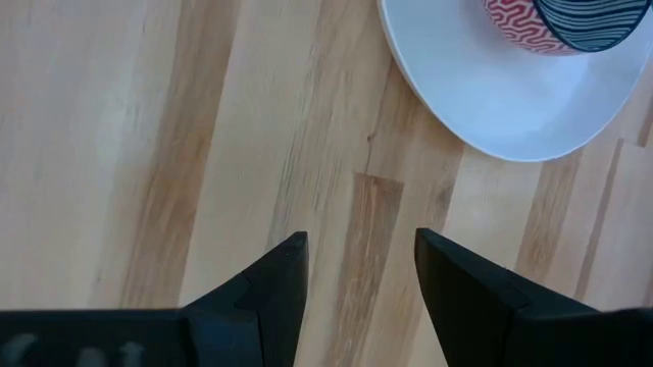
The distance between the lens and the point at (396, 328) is 9.7 inches.
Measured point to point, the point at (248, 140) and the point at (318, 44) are 2.8 inches apart.
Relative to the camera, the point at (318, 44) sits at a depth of 7.8 inches.
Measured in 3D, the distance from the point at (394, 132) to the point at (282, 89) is 3.2 inches.
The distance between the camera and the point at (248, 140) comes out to 7.5 inches.
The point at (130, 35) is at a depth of 6.4 inches.
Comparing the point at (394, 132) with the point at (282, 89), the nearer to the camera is the point at (282, 89).
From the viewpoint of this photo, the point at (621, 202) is 12.9 inches away.
